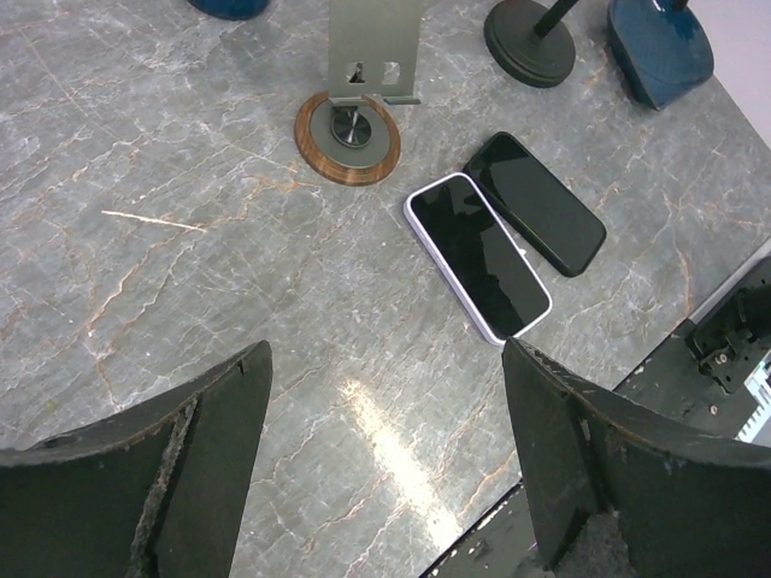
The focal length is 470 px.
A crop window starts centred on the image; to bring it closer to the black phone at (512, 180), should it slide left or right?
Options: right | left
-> right
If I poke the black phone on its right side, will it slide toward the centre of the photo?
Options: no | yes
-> yes
